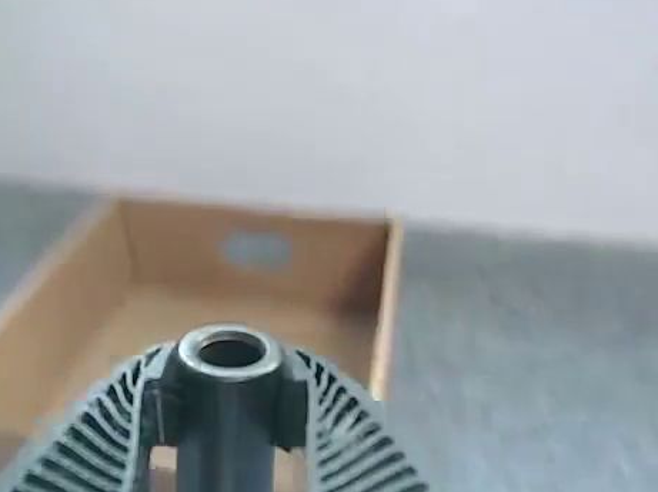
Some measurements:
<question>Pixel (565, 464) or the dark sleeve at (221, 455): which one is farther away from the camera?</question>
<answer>pixel (565, 464)</answer>
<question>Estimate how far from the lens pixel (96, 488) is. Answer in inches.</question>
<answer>3.4 in</answer>
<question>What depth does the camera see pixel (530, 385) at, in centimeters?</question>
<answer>36.8 cm</answer>
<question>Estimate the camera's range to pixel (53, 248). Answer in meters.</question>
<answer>0.504 m</answer>
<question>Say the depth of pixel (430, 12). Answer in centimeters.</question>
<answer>42.0 cm</answer>
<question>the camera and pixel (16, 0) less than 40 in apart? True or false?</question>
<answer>true</answer>
